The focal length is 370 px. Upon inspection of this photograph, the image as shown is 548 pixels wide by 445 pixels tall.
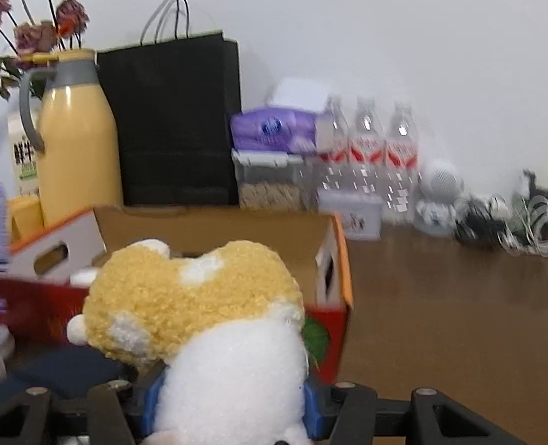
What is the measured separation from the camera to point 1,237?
185 millimetres

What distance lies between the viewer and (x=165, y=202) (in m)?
0.63

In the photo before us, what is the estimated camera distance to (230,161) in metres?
0.60

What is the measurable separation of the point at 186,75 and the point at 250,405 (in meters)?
0.57

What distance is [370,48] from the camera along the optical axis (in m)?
0.62

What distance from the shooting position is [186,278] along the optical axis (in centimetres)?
13.9

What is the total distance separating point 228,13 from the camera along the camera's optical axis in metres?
0.63

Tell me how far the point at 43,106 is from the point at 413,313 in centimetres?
57.3

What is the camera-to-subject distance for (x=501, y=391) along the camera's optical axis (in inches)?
9.49

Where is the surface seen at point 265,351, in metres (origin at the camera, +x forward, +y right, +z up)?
(0.113, -0.002, -0.040)

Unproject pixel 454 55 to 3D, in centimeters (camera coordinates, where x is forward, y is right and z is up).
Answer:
(59.4, 34.2, 32.2)

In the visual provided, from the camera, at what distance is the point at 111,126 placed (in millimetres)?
530

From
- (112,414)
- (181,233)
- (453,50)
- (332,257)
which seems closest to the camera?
(112,414)

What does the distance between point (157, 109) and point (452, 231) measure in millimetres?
561

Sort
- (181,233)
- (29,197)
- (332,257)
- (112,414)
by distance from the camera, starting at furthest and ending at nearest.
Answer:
(29,197), (181,233), (332,257), (112,414)

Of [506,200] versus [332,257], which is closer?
[332,257]

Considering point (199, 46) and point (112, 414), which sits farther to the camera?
point (199, 46)

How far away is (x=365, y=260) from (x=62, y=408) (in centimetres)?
46.0

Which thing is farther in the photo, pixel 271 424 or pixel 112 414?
pixel 271 424

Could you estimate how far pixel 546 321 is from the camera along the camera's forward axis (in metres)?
0.34

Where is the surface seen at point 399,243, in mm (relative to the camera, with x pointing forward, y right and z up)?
(572, 199, -28)

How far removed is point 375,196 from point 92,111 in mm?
455

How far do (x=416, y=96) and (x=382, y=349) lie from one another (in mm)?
504
